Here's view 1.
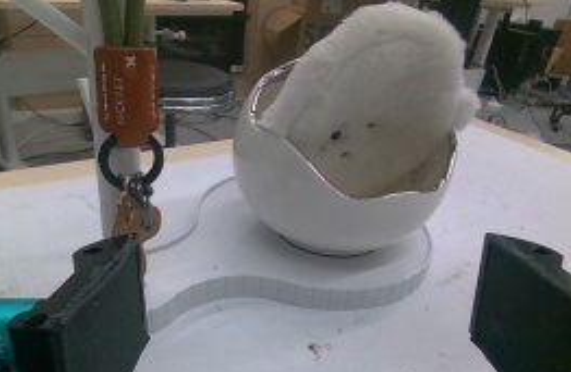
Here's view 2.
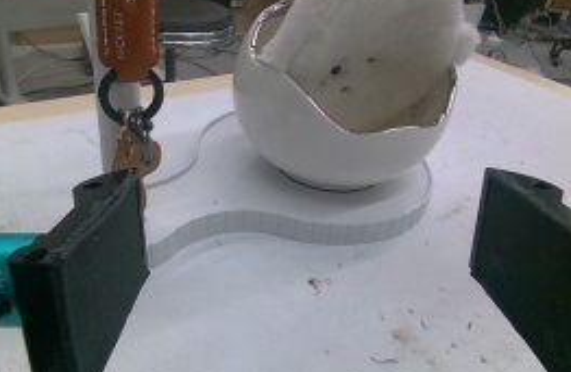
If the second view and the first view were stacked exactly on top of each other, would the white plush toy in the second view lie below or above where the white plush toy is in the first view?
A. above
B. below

A. above

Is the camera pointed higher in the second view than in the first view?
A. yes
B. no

B. no

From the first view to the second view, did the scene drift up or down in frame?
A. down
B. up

B. up

